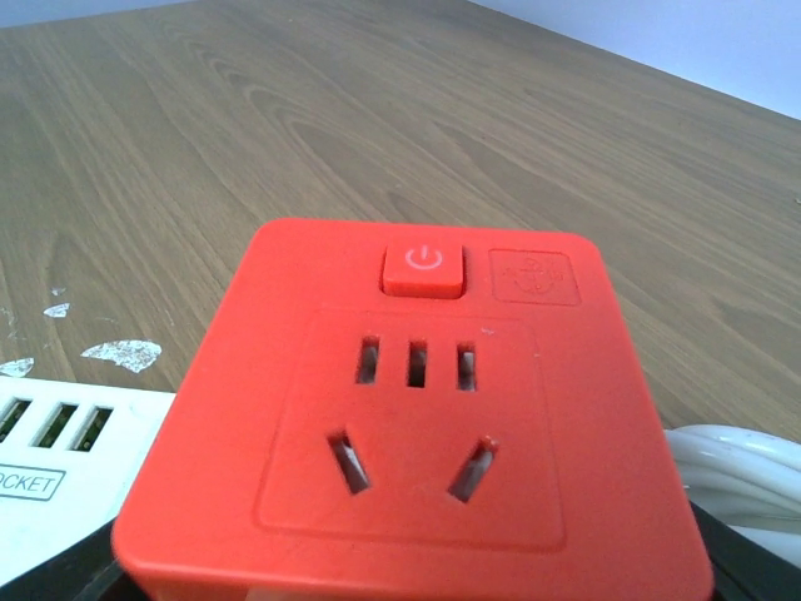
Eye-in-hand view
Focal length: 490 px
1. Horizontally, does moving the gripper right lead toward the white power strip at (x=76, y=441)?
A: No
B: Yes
A
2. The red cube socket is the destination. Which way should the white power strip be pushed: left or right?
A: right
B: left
A
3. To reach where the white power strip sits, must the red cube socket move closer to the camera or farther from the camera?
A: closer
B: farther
B
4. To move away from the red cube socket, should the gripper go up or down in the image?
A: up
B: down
B
